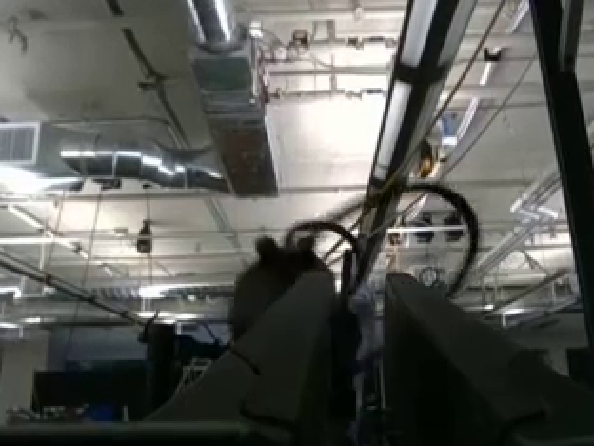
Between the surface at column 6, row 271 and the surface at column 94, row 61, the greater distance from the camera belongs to the surface at column 6, row 271.
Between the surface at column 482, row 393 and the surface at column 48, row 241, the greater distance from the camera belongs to the surface at column 48, row 241.
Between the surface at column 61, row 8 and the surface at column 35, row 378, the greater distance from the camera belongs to the surface at column 35, row 378.
